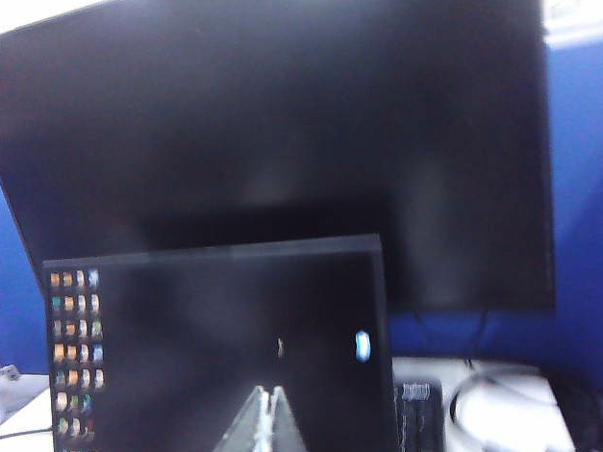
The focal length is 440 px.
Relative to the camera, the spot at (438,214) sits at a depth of 0.418 m.
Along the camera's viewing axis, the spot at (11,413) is 0.704 m out.
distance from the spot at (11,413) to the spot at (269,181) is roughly 0.605 m
